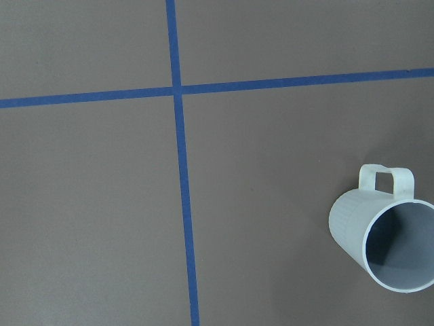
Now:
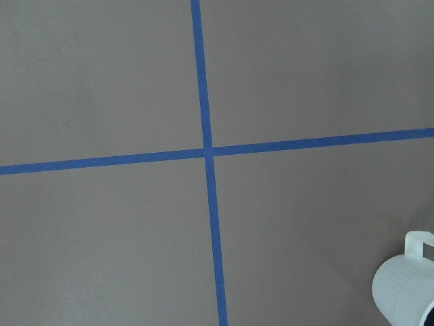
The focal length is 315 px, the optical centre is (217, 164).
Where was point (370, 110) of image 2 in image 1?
[331, 52]
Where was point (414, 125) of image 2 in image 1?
[371, 67]
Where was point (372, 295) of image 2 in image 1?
[328, 226]
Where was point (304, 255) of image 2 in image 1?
[267, 189]
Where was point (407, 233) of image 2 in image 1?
[362, 167]
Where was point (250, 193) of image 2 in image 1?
[217, 130]
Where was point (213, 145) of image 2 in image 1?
[182, 84]
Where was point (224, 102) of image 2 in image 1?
[192, 41]
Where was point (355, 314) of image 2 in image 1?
[313, 244]
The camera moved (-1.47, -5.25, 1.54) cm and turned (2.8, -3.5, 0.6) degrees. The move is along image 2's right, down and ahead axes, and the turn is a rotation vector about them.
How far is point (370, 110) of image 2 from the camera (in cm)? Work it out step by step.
Match in image 1: (331, 52)
Lens distortion: small
With the camera's turn undone = (331, 52) rotated by (-2.8, 3.5, -0.6) degrees = (350, 65)
Parallax in y = 65 - 110 = -45 px
Pixels from centre = 65 - 164 = -99 px
Depth = (focal length · move down - pixels from centre · move ahead) / parallax = (315 · (-5.25) - (-99) · 1.54) / (-45) = (-1653.75 - (-152.46)) / (-45) = -1501.29 / (-45) = 33.4 cm
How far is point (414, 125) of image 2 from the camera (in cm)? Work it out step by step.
Match in image 1: (371, 67)
Lens distortion: small
With the camera's turn undone = (371, 67) rotated by (-2.8, 3.5, -0.6) degrees = (392, 79)
Parallax in y = 79 - 125 = -46 px
Pixels from centre = 79 - 164 = -85 px
Depth = (focal length · move down - pixels from centre · move ahead) / parallax = (315 · (-5.25) - (-85) · 1.54) / (-46) = (-1653.75 - (-130.9)) / (-46) = -1522.85 / (-46) = 33.1 cm
